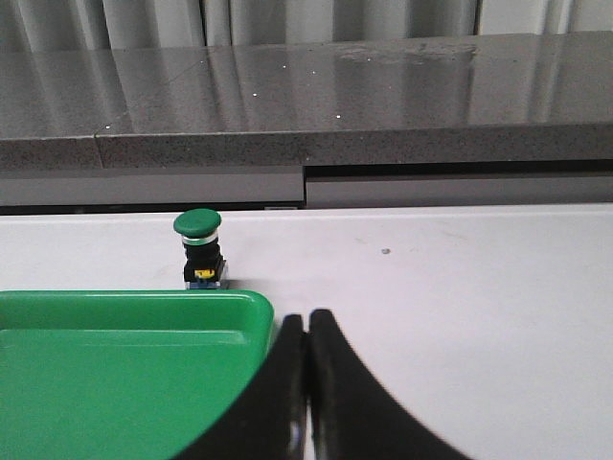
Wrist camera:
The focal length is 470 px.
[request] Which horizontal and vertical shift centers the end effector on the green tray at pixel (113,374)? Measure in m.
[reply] Left: 0.140 metres; down: 0.153 metres
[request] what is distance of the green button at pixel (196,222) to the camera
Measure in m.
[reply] ~0.377 metres
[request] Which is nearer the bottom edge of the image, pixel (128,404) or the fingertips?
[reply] Pixel (128,404)
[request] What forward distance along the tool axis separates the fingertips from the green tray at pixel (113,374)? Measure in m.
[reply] ~0.181 metres
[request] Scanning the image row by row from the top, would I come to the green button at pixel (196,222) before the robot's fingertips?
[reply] Yes
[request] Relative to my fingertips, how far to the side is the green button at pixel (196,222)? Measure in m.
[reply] Left: 0.090 metres
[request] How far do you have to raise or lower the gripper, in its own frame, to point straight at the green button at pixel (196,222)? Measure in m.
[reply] Down: 0.064 metres
